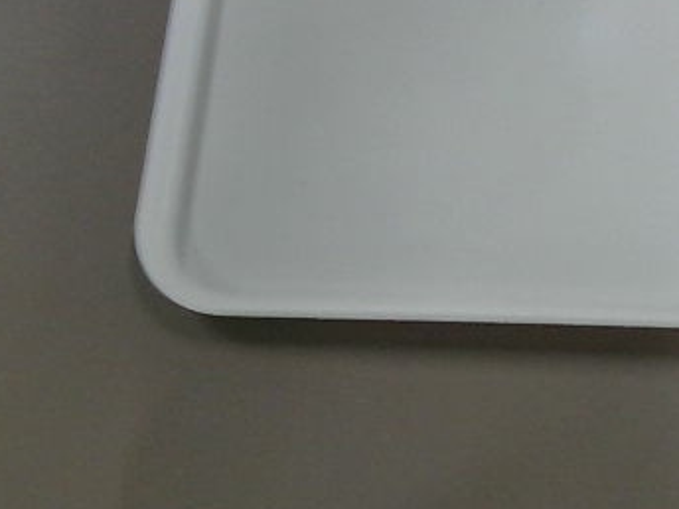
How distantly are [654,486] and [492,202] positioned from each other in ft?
0.346

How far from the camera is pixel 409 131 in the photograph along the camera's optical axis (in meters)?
0.324

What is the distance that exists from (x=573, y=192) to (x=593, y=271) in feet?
0.094

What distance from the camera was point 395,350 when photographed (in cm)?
30.2

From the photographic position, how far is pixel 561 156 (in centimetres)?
31.0

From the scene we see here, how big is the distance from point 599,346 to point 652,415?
0.027 m

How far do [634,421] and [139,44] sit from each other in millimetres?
229

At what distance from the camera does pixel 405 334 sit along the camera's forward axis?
0.994ft

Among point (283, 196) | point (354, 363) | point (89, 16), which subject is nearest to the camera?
point (354, 363)

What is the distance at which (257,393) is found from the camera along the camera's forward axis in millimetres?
307

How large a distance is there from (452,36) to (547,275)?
9.7 cm

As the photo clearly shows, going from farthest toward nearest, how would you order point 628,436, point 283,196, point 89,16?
point 89,16 → point 283,196 → point 628,436

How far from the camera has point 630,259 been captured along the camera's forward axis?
0.967ft

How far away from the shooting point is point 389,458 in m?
0.292

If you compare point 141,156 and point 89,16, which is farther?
point 89,16

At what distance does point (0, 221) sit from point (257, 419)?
126mm

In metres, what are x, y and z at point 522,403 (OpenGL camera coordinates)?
(0.058, -0.048, -0.289)

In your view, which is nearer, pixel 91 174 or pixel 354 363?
pixel 354 363

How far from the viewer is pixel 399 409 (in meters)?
0.296

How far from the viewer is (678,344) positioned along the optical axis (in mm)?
285

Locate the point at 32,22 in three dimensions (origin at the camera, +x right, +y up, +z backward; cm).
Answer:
(-12.2, 9.2, -37.1)

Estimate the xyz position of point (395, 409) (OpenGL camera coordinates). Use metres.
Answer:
(0.018, -0.050, -0.296)
